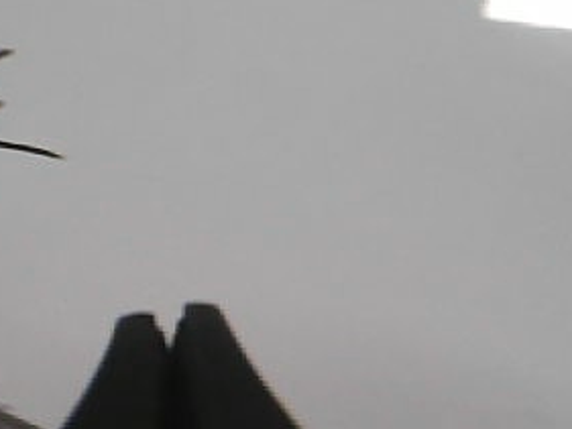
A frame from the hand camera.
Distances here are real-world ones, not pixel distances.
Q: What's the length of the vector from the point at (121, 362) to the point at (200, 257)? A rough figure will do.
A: About 22 cm, straight-line.
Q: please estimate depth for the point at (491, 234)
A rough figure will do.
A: It's roughly 30 cm from the lens.
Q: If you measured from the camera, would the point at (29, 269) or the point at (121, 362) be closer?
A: the point at (121, 362)
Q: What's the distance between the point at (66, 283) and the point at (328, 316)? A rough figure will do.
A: Estimated: 9 cm.
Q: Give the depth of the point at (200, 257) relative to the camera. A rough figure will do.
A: I'd estimate 32 cm.
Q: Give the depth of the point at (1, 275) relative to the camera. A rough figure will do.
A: Somewhere near 34 cm.
